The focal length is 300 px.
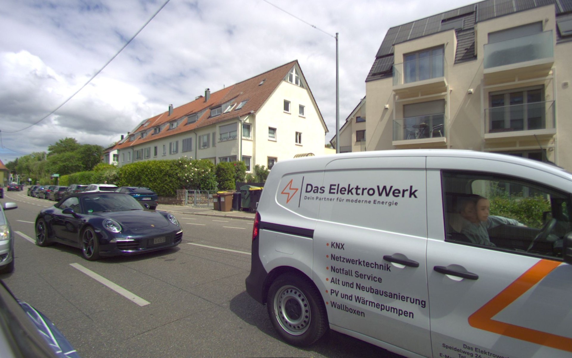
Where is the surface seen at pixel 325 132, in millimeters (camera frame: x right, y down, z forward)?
(5189, -5118, 34840)

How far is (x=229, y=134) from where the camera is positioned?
27371 millimetres

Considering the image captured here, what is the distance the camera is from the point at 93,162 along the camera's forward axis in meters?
47.9

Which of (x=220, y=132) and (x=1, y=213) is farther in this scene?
(x=220, y=132)

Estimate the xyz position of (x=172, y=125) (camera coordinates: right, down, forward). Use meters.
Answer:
(-14.89, -7.04, 40.70)

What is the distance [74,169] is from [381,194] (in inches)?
2189

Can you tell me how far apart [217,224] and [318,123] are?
78.0 feet

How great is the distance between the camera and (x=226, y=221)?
13423 mm

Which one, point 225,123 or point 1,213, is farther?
point 225,123

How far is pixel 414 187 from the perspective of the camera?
7.34 ft

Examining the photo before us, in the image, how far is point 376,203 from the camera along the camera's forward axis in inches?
92.4

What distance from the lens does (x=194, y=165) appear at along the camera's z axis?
2182cm

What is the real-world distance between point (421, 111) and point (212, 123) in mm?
21754

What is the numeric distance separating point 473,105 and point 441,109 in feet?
4.59

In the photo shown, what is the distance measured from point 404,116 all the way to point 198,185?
577 inches

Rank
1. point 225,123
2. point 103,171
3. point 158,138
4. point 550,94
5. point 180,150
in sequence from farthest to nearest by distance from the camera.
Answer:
point 158,138
point 180,150
point 103,171
point 225,123
point 550,94

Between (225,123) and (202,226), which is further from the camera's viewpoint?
(225,123)

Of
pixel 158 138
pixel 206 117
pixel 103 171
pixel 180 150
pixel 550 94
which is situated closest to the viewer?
pixel 550 94

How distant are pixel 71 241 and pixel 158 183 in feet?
55.6

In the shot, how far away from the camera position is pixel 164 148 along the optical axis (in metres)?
40.0

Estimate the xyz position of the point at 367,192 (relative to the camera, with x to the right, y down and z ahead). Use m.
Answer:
(0.70, 0.12, 2.43)

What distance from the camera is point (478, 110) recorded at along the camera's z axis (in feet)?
46.4

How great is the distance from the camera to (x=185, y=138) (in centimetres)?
3584
